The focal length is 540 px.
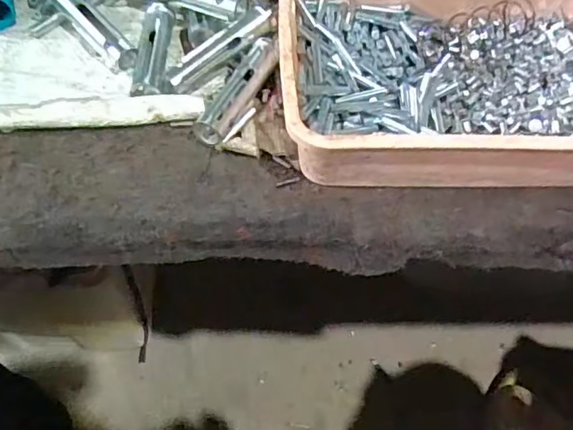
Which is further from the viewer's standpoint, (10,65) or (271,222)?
(10,65)

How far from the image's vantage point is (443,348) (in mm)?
848

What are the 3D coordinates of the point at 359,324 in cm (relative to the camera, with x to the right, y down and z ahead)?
(11.6, 17.4, 86.0)

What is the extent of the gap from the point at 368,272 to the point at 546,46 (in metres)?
0.182

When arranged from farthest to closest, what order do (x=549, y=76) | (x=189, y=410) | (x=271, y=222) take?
1. (x=189, y=410)
2. (x=549, y=76)
3. (x=271, y=222)

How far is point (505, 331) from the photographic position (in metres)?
0.863

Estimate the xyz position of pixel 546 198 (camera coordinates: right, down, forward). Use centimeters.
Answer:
(13.8, -0.9, 28.9)

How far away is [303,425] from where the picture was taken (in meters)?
0.775

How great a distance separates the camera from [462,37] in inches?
13.41

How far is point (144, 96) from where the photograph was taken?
1.006ft

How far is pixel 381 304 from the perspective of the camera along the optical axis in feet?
2.859

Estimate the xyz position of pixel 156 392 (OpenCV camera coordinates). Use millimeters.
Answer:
(-196, 266, 812)

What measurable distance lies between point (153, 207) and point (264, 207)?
5.7 cm

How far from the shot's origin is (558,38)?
341mm

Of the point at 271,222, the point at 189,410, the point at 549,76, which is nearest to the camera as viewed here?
the point at 271,222

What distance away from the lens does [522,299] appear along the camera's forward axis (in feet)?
2.911

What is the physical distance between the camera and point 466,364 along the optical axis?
0.838m

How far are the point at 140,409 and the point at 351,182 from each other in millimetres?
655

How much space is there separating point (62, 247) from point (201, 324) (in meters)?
0.565

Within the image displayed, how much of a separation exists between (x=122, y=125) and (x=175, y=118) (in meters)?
0.030

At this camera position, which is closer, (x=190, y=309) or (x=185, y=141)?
(x=185, y=141)

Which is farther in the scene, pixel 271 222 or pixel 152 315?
pixel 152 315

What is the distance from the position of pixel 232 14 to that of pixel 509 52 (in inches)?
6.76
